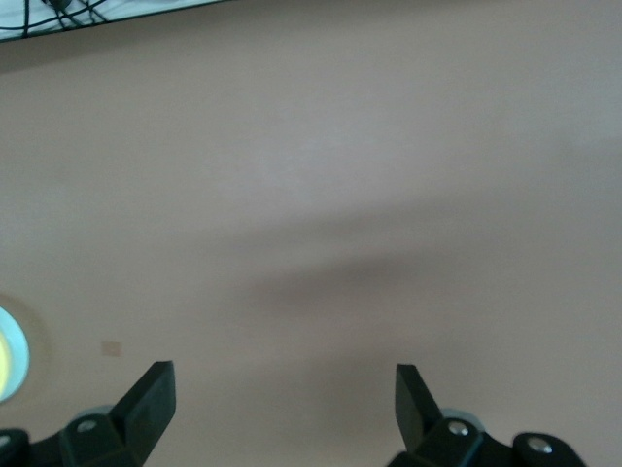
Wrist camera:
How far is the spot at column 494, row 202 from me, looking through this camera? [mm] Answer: About 549 mm.
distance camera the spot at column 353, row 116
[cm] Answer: Estimated at 53.8 cm.
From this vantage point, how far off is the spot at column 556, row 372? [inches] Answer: Estimated at 22.4 in.
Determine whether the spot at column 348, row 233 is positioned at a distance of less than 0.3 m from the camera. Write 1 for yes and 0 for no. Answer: 0
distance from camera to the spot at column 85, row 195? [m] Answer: Approximately 0.556 m.
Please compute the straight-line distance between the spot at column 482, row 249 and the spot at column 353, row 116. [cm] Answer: It comes to 27.3 cm.
